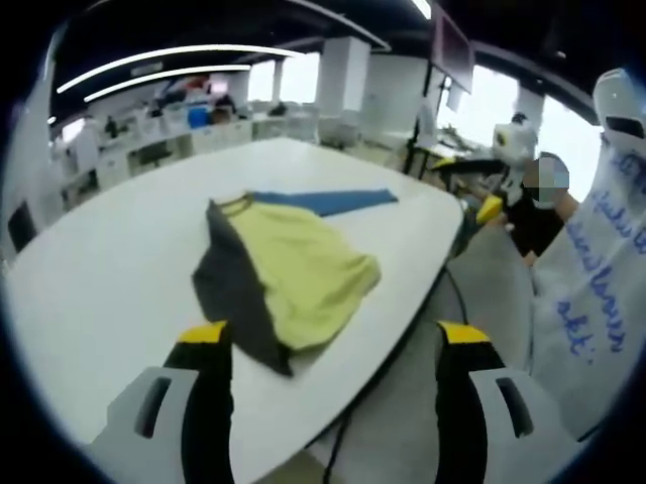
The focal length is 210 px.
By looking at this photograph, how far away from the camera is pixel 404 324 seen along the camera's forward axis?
30.7 cm

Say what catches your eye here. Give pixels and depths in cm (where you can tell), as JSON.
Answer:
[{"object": "blue template", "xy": [329, 202], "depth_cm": 59.9}, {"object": "folded garment", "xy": [303, 276], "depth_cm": 35.9}, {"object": "white table", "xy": [101, 272]}]

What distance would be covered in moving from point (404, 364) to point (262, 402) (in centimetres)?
20.1

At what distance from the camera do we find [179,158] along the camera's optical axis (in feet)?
7.569

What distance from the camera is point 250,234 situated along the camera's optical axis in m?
0.442

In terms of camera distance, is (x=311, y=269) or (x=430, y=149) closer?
(x=311, y=269)

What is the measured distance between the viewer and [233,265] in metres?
0.336

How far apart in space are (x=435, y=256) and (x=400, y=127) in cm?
474.1

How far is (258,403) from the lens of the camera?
7.29 inches

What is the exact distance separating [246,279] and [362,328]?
0.630 ft

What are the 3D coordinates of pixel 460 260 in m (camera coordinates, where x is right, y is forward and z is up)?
(0.256, 0.370, -0.047)

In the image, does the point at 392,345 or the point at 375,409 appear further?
the point at 392,345

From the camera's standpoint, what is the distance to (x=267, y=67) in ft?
14.433

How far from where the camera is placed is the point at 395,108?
408.7 cm

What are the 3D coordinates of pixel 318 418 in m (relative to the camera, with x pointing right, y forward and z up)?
(-0.015, 0.181, -0.211)

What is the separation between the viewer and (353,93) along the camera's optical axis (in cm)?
376.9

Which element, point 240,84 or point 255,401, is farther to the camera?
point 240,84

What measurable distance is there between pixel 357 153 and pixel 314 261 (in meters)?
3.897
